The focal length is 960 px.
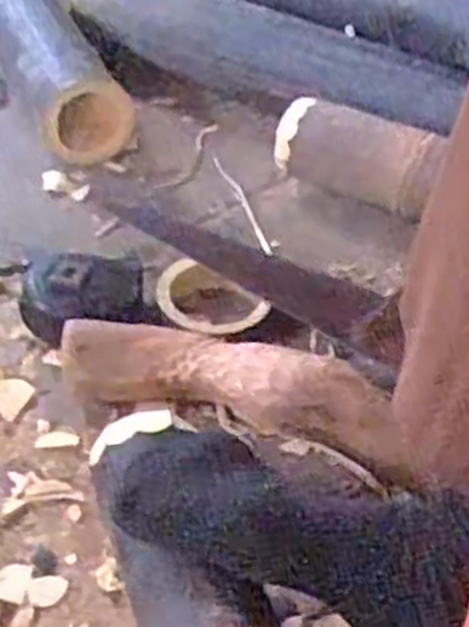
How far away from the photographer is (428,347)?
17.50 inches

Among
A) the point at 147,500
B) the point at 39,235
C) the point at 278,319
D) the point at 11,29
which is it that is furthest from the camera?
the point at 11,29

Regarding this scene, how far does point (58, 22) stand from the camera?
92.8cm

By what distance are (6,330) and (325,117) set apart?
0.315 metres

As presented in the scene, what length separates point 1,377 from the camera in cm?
67.4

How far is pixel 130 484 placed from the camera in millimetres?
459

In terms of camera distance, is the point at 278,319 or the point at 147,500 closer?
the point at 147,500

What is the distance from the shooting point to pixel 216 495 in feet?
1.494

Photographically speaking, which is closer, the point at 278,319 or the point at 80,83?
the point at 278,319

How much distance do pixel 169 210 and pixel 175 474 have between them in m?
0.374

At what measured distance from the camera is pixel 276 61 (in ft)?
2.938

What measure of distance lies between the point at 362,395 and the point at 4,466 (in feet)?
0.765

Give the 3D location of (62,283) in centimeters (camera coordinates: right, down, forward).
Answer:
(-11.9, -2.0, 68.7)

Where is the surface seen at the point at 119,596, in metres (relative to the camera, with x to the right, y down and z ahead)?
(-0.066, 0.162, 0.546)

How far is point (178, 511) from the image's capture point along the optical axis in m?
0.452

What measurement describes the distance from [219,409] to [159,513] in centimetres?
18.9

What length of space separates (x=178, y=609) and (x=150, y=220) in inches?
15.75

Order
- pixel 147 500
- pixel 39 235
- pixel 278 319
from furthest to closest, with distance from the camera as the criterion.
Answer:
pixel 39 235 → pixel 278 319 → pixel 147 500

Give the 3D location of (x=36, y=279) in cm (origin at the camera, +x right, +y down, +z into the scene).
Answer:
(-13.8, -2.2, 69.7)

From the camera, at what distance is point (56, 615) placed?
539mm

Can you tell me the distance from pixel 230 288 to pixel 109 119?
0.243 meters

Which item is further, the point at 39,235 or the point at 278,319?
the point at 39,235

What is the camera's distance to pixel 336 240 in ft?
2.570
